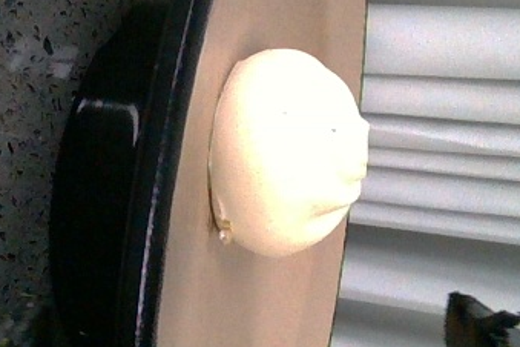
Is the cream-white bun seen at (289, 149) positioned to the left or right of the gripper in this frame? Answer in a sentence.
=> In the photo, the cream-white bun seen at (289, 149) is found to the right of the gripper.
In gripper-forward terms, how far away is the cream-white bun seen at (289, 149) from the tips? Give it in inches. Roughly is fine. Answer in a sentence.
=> The gripper's remaining advance to be level with the cream-white bun seen at (289, 149) is 2 in.
